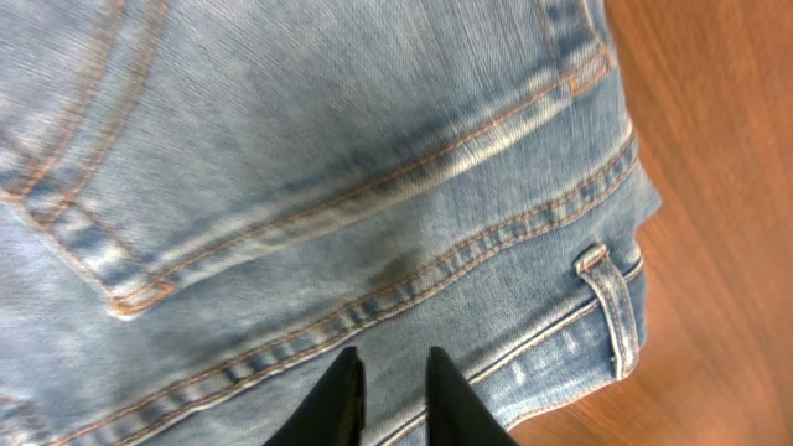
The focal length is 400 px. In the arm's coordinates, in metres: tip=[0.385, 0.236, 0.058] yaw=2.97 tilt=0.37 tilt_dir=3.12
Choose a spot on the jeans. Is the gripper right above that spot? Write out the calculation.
Jeans: pixel (312, 175)
Where the gripper would land: (330, 243)
Offset right in the picture ≈ -0.005 m
Offset up in the picture ≈ 0.028 m
Picture right, in the arm's axes = (cos(yaw), sin(yaw)) = (cos(2.97), sin(2.97)) = (-0.985, 0.171)
Picture up, in the arm's axes = (-sin(yaw), cos(yaw)) = (-0.171, -0.985)
Move = offset right × picture right + offset up × picture up = -0.005 × (-0.985, 0.171) + 0.028 × (-0.171, -0.985) = (0.000, -0.028) m
Goal = tip + move = (0.385, 0.236) + (0.000, -0.028) = (0.385, 0.208) m
Length of the move = √(0.000² + (-0.028)²) = 0.028 m
Lined up (within 0.02 m)? 0.028 ≥ 0.02, so no
